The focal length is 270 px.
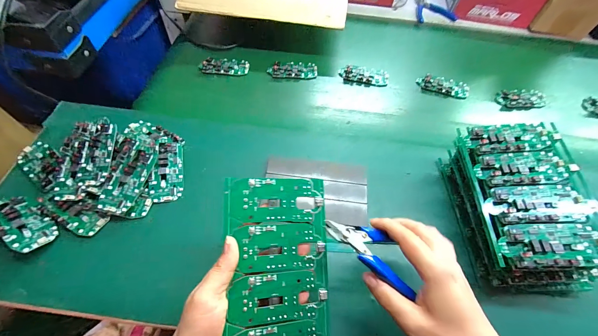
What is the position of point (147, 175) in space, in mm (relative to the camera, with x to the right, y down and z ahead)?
(-207, 11, 371)

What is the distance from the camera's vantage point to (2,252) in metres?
0.328

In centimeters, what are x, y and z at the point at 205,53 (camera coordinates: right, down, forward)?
(-19.2, -23.5, 55.6)

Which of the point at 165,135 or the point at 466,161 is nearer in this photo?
the point at 466,161

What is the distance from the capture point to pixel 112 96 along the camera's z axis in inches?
24.53

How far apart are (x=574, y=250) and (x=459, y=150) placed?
166 millimetres

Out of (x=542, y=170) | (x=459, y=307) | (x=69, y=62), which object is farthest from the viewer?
(x=69, y=62)

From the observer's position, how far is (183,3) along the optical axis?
0.518 m

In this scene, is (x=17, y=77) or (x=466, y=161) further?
(x=17, y=77)

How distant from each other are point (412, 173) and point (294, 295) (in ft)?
0.864

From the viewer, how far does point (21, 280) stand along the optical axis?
0.315 m

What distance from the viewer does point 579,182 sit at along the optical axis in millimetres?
320

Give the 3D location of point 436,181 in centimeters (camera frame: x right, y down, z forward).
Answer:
(21.1, 2.0, 41.9)

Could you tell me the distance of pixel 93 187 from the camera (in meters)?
0.359

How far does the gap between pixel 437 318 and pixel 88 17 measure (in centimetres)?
66.5

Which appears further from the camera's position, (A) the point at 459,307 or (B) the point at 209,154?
(B) the point at 209,154

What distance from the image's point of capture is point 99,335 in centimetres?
43.0

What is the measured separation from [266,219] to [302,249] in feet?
0.176

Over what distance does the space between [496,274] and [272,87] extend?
446 mm

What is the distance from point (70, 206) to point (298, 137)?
33.1cm

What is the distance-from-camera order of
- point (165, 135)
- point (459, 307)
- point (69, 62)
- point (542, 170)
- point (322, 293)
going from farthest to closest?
1. point (69, 62)
2. point (165, 135)
3. point (542, 170)
4. point (322, 293)
5. point (459, 307)

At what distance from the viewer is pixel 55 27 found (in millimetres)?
415

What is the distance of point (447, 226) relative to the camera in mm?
381
